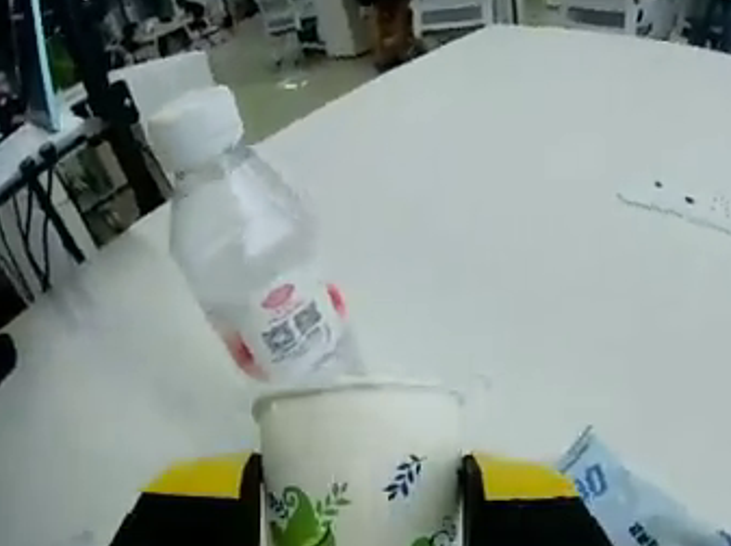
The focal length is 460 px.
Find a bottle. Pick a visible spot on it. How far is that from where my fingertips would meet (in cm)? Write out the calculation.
Where the fingertips would meet: pixel (395, 442), depth ~ 12.8 cm
Bottle: pixel (241, 239), depth ~ 15.5 cm
Ahead = object depth - fingertip depth = 15.5 - 12.8 = 2.7 cm
Right of the fingertips ~ -5.1 cm
Down from the fingertips ~ -6.1 cm
Straight-line distance = sqrt(ahead**2 + right**2 + down**2) = sqrt(2.7**2 + (-5.1)**2 + (-6.1)**2) = 8.4 cm
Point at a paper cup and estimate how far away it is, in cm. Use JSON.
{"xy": [363, 453], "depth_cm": 10.3}
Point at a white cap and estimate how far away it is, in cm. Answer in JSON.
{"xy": [194, 128], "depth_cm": 13.7}
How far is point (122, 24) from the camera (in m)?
4.215
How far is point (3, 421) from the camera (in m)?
0.281
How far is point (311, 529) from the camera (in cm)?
9.4
